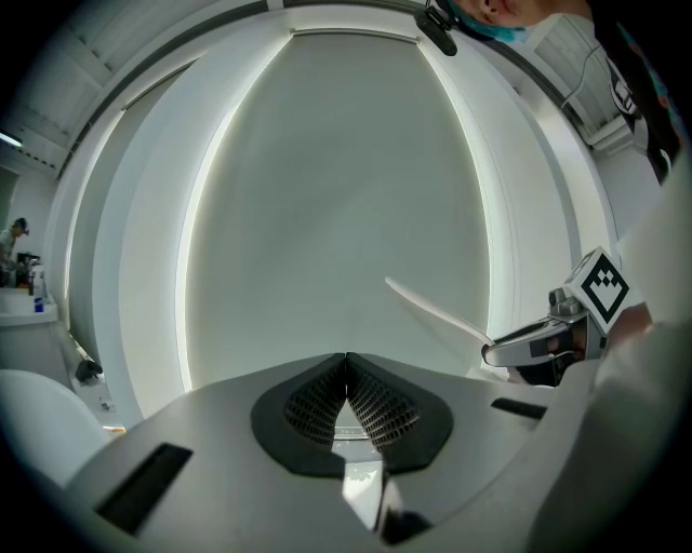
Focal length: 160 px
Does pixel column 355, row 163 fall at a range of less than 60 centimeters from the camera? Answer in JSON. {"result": true}
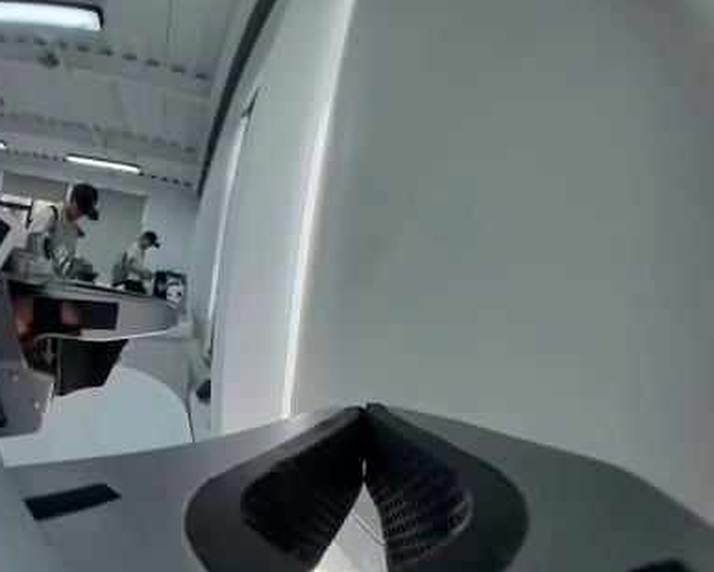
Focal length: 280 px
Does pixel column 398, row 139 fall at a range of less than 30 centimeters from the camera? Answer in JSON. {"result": false}
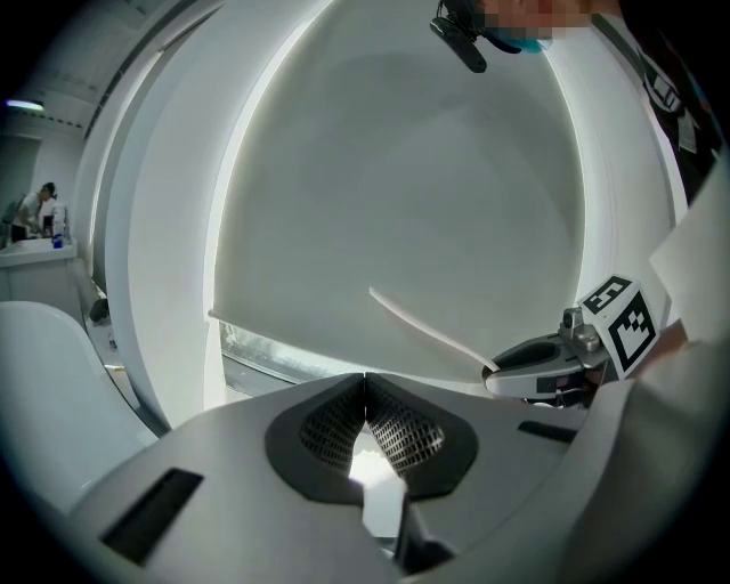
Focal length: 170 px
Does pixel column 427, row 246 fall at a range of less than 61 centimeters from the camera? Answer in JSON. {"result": true}
